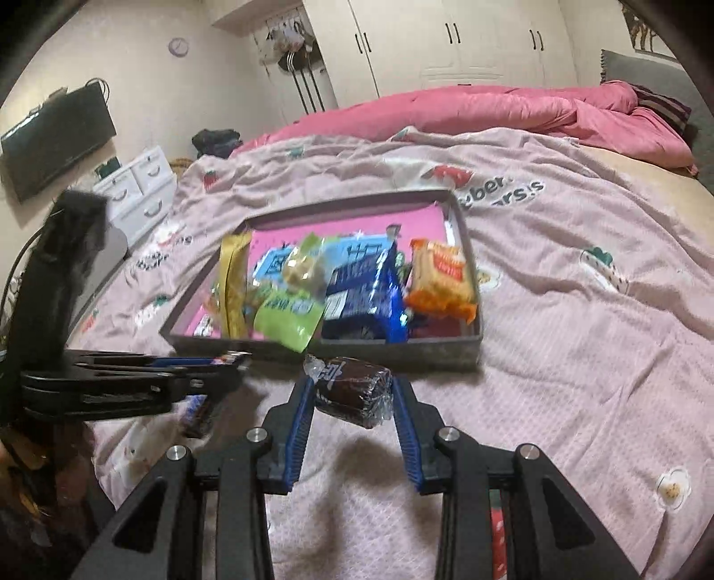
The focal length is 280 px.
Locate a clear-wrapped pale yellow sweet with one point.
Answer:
(303, 270)

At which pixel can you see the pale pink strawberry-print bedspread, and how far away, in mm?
(580, 338), 144 mm

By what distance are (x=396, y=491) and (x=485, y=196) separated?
33.7 centimetres

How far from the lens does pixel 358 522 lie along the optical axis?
0.119m

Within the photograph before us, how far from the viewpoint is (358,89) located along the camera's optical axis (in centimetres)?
190.7

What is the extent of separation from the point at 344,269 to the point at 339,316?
0.042 metres

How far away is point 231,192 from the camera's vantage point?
0.575 m

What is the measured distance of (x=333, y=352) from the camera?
0.186 m

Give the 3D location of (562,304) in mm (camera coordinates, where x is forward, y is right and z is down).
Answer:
(178, 172, -7)

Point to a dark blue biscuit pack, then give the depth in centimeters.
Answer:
(364, 294), 17.9 centimeters

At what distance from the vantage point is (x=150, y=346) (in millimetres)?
256

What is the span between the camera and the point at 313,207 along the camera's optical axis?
0.356 metres

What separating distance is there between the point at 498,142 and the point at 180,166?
1824 millimetres

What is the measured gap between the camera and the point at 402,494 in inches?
4.96

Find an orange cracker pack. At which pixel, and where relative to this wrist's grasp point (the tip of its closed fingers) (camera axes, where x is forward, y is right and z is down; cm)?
(440,280), offset (4.4, 5.6, -5.7)

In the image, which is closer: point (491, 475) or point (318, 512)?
point (491, 475)

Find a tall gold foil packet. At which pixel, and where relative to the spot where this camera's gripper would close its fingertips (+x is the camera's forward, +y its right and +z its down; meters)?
(232, 285), offset (0.092, -0.106, -0.060)

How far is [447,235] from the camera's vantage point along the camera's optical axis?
0.893 feet

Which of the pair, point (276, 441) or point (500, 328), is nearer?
point (276, 441)

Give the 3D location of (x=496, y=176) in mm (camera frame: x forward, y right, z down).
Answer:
(290, 185, -176)

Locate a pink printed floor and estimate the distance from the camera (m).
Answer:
(421, 221), 0.302 m

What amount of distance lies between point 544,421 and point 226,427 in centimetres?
22.2
